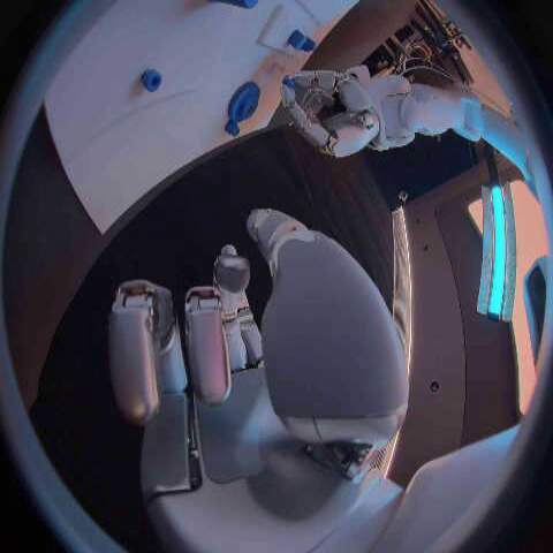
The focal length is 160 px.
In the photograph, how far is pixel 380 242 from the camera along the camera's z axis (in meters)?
1.669

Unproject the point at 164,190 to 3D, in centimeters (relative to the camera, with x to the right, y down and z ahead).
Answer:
(-17.6, -11.0, 20.1)

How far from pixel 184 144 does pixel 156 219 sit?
0.102m

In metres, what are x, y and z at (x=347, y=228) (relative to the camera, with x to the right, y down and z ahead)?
(0.590, -0.298, 1.125)

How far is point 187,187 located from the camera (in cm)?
23.2

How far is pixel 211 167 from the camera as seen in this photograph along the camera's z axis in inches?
10.44

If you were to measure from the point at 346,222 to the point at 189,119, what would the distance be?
3.985ft

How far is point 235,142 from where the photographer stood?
0.280m

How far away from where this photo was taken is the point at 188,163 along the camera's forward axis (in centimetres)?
20.1

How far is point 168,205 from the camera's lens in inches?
8.29

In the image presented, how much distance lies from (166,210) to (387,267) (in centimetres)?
227.3

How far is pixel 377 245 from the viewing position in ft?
5.075

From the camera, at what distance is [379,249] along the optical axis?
159.2 centimetres

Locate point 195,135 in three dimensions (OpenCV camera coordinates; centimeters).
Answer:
(-10.8, -15.6, 16.6)

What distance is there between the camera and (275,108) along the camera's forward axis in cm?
28.8

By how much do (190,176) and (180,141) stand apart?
0.301ft

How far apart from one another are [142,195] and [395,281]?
2621mm

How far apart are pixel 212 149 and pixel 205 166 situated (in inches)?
1.47
